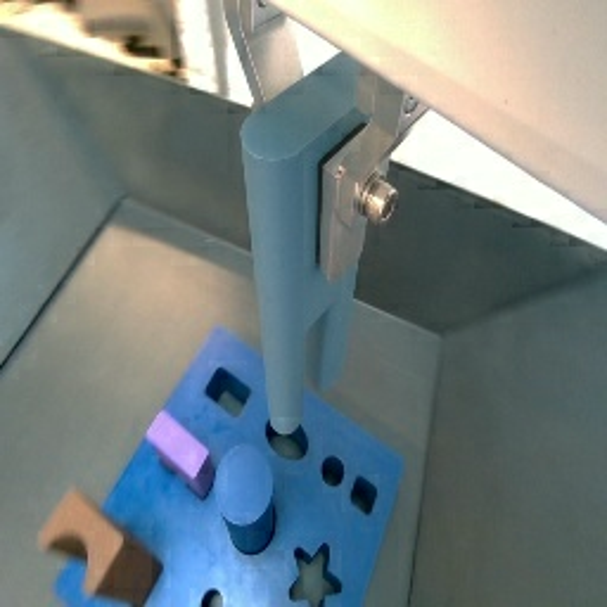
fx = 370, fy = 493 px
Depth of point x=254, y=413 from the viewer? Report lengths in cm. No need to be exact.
38 cm

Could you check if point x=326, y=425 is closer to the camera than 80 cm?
yep

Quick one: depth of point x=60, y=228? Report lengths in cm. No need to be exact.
49 cm

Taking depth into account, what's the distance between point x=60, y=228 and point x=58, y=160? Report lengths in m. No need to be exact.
0.07 m

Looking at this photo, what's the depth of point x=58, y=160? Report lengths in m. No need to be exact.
0.50 m

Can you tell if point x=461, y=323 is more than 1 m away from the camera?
nope

